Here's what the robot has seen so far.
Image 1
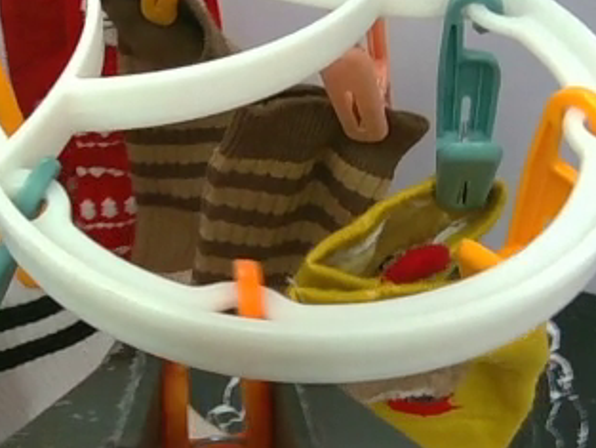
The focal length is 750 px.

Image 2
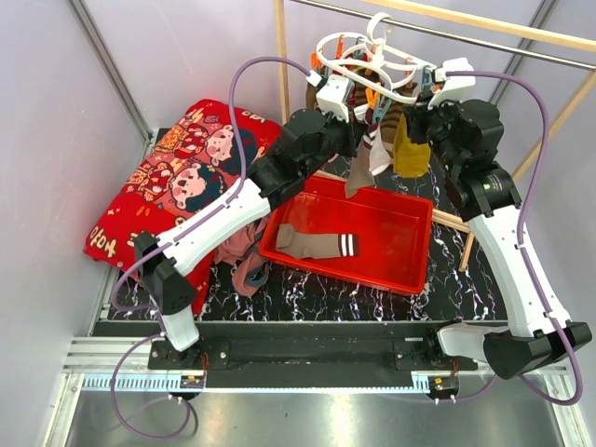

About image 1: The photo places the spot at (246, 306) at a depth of 4.3 inches.
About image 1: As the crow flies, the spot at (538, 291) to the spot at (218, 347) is 2.0 inches.
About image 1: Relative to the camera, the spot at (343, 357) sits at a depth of 4.1 inches.
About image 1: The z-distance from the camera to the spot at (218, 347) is 4.2 inches.
